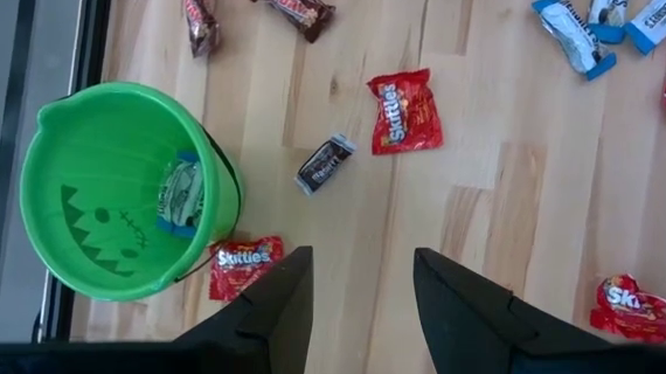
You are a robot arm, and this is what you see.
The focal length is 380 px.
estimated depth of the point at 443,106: 14.9 inches
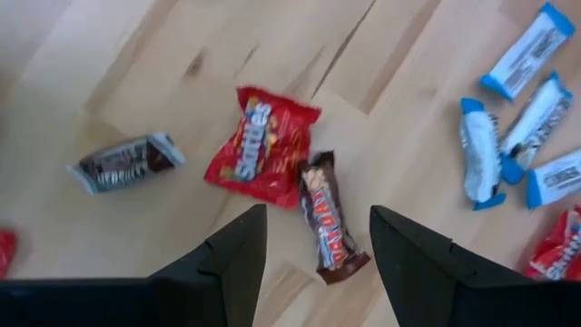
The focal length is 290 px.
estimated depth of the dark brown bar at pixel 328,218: 7.9 inches
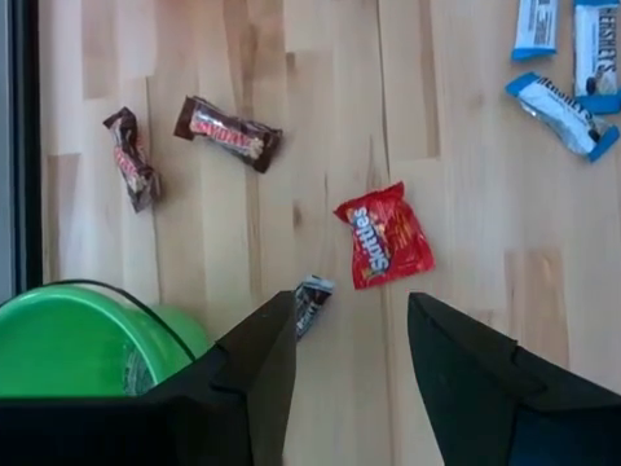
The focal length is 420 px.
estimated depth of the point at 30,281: 16.7 inches
